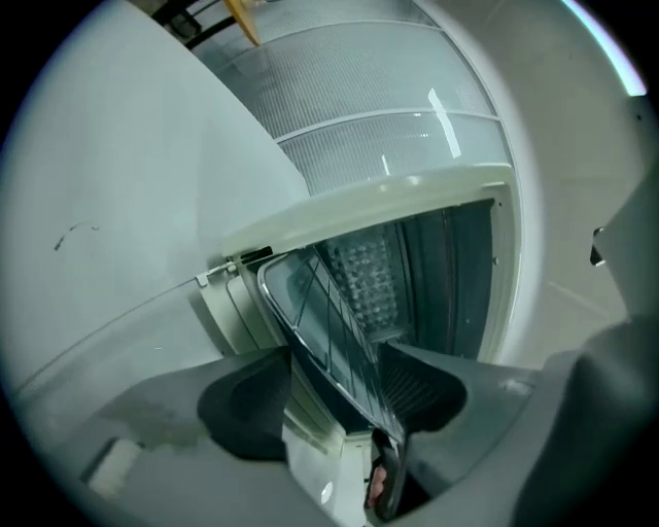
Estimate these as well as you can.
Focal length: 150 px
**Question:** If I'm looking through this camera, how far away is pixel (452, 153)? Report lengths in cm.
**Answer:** ~70.4 cm

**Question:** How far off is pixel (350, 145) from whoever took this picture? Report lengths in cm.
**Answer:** ~73.9 cm

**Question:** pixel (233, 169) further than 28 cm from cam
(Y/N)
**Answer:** N

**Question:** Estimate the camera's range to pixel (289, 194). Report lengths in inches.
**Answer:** ~16.0 in

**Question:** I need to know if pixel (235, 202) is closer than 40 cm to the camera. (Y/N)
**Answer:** Y

